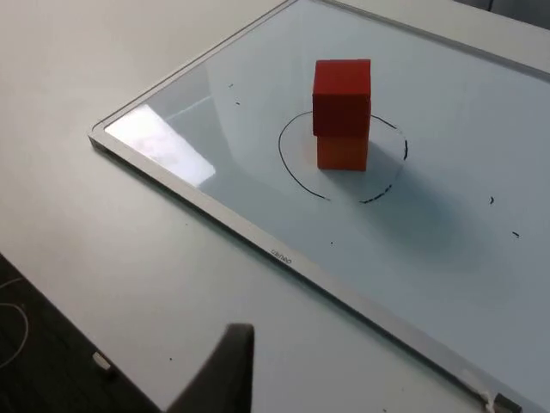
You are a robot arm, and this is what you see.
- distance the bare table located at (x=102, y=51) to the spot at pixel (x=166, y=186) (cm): 29.5
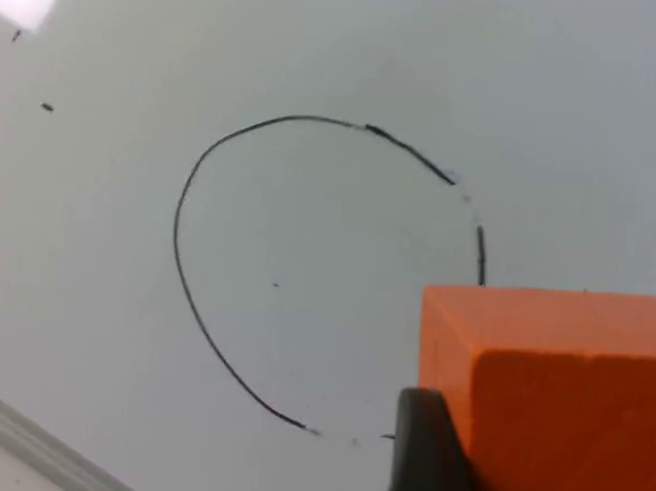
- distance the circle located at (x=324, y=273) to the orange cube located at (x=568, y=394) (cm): 20.7
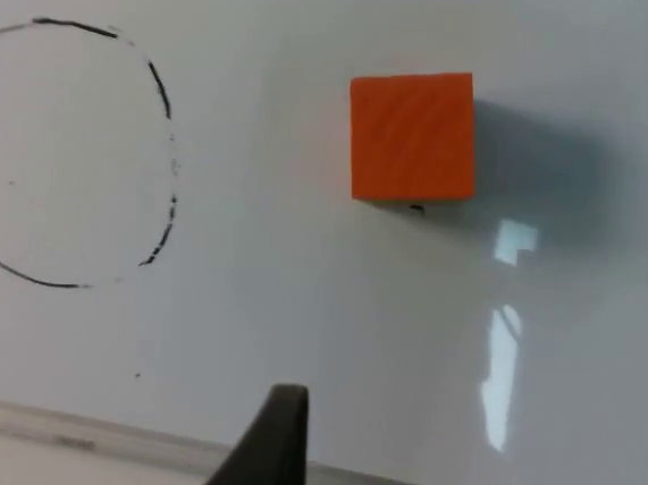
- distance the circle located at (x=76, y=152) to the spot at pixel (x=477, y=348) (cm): 21.5
